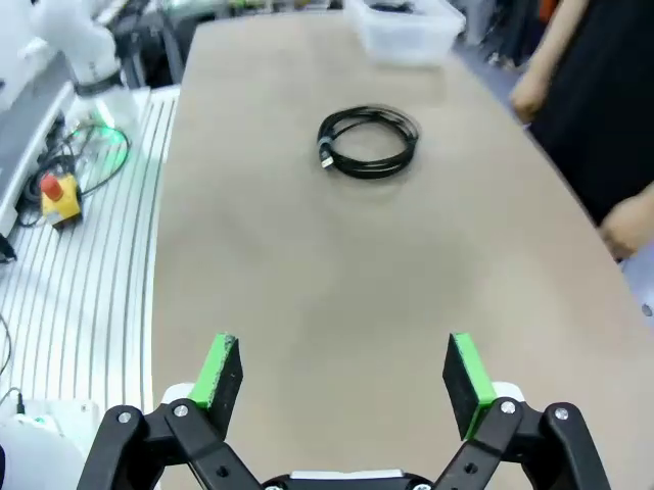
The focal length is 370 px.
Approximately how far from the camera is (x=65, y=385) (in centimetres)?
43.4

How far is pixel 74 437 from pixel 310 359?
1.222ft

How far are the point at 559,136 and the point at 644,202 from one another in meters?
0.216

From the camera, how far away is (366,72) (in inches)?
25.71

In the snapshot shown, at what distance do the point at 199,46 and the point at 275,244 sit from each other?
626 millimetres

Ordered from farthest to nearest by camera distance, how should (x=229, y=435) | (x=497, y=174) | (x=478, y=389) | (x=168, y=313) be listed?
(x=497, y=174) → (x=168, y=313) → (x=229, y=435) → (x=478, y=389)

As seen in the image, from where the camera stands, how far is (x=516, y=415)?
0.284ft

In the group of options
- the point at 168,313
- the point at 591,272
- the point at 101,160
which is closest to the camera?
the point at 168,313

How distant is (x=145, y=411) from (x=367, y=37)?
73.0 cm

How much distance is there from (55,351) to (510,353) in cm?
64.0

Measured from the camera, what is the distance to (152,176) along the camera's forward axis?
0.690 m

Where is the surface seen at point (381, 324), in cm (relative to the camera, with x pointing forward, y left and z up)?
(36.2, -5.3, -7.0)

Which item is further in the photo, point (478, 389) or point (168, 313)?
point (168, 313)

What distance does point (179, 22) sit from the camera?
152.6 centimetres

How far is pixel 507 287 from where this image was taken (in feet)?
1.280

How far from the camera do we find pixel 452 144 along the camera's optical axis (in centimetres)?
53.4

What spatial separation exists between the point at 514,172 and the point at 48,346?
79.1 centimetres

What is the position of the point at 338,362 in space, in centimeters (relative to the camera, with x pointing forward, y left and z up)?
(33.8, -0.9, -10.2)

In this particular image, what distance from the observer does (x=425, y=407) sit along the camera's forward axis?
0.314 metres

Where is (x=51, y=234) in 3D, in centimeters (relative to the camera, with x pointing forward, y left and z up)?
(59.9, 56.0, 4.1)

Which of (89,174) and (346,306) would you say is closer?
(346,306)

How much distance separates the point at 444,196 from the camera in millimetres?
467

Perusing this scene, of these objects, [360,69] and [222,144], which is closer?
[222,144]
